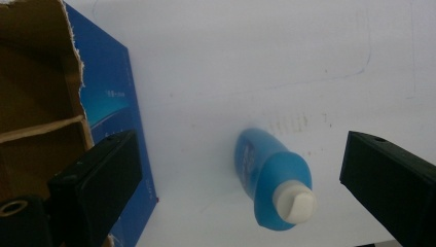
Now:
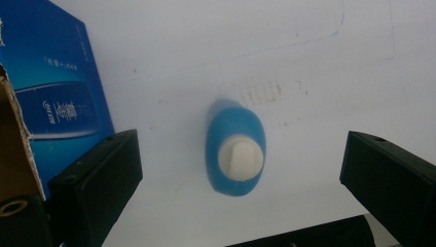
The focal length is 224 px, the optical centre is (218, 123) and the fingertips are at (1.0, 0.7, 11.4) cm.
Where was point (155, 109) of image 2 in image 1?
[188, 133]
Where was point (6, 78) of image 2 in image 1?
[84, 117]
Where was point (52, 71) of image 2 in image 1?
[110, 102]
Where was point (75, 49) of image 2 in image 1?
[122, 76]
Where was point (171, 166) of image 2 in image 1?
[199, 187]
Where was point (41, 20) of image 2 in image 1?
[103, 54]
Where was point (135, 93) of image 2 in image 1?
[170, 116]
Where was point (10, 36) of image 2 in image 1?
[88, 77]
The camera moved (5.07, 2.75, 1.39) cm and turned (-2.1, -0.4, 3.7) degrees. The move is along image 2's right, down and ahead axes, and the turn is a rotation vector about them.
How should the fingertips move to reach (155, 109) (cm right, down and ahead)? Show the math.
In image 1: (188, 133)
Lens distortion: small
Without the rotation = (188, 133) rotated by (2.1, 0.4, -3.7) degrees = (190, 127)
Disparity in x = 190 − 155 = 35 px
Pixels from centre = 190 − 218 = -28 px
Depth = (focal length × move right − pixels from centre × move ahead) / disparity = (224 × 5.07 − (-28) × 1.39) / 35 = (1135.68 − (-38.92)) / 35 = 1174.6 / 35 = 33.6 cm
Right of the camera = (x − centre x) × depth / focal length = (155 − 218) × 33.6 / 224 = -9.5 cm
Down from the camera = (y − centre y) × depth / focal length = (109 − 123) × 33.6 / 224 = -2.1 cm
From the fingertips = (right, down, depth) − fingertips = (-9.5, -2.1, 33.6) − (1.0, 0.7, 11.4) = (-10.5, -2.8, 22.2) cm
Is that point where the fingertips would close? no
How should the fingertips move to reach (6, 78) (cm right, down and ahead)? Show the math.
In image 1: (84, 117)
Lens distortion: small
Without the rotation = (84, 117) rotated by (2.1, 0.4, -3.7) degrees = (86, 117)
Disparity in x = 86 − 6 = 80 px
Pixels from centre = 86 − 218 = -132 px
Depth = (focal length × move right − pixels from centre × move ahead) / disparity = (224 × 5.07 − (-132) × 1.39) / 80 = (1135.68 − (-183.48)) / 80 = 1319.16 / 80 = 16.5 cm
Right of the camera = (x − centre x) × depth / focal length = (6 − 218) × 16.5 / 224 = -15.6 cm
Down from the camera = (y − centre y) × depth / focal length = (78 − 123) × 16.5 / 224 = -3.3 cm
From the fingertips = (right, down, depth) − fingertips = (-15.6, -3.3, 16.5) − (1.0, 0.7, 11.4) = (-16.6, -4.0, 5.1) cm
Is that point where the fingertips would close? no
